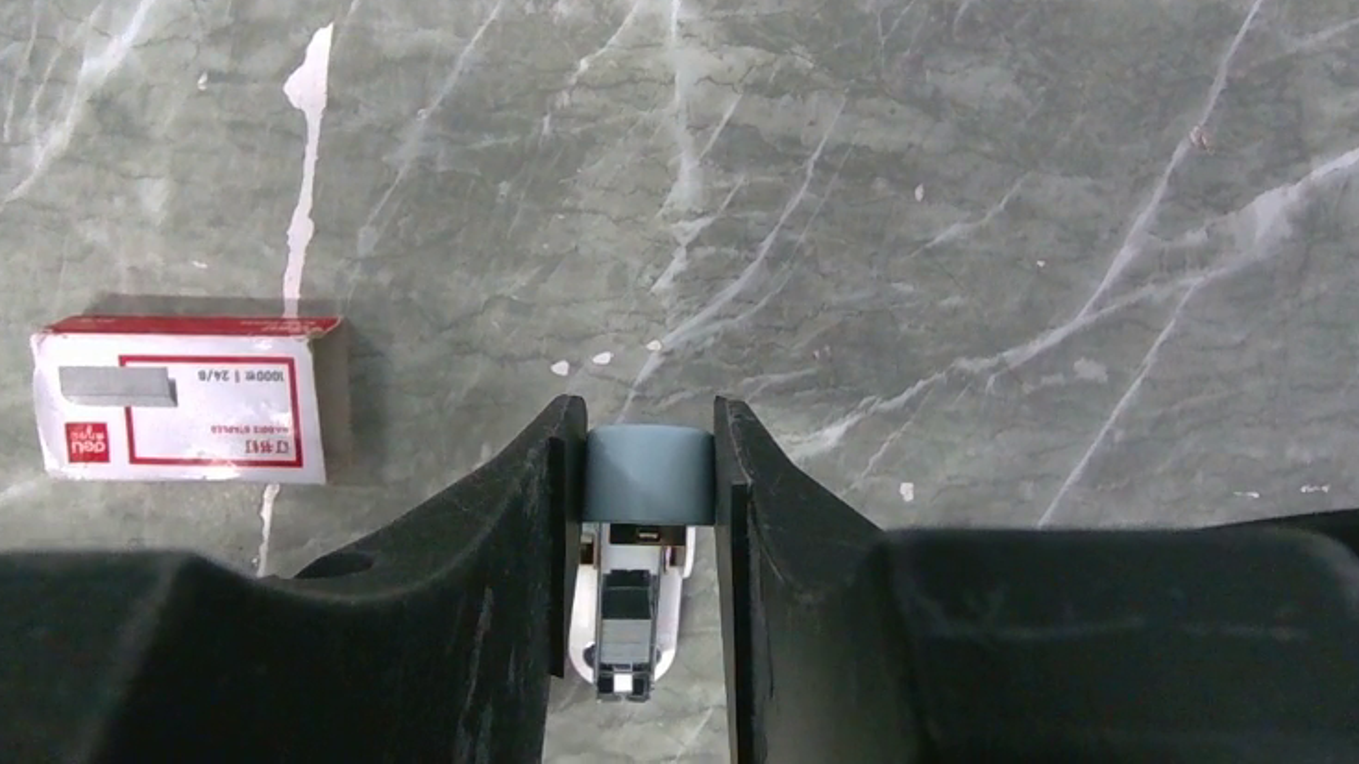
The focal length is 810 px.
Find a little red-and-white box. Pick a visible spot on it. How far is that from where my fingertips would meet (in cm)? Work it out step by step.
Where the fingertips would meet: pixel (652, 417), depth ~ 14.9 cm
Little red-and-white box: pixel (182, 398), depth ~ 18.8 cm
Ahead = object depth - fingertip depth = 18.8 - 14.9 = 3.9 cm
Right of the fingertips ~ -11.3 cm
Down from the fingertips ~ 0.1 cm
Straight-line distance = sqrt(ahead**2 + right**2 + down**2) = sqrt(3.9**2 + (-11.3)**2 + 0.1**2) = 12.0 cm
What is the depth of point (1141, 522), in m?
0.20
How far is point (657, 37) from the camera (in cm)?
18.9
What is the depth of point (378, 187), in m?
0.20
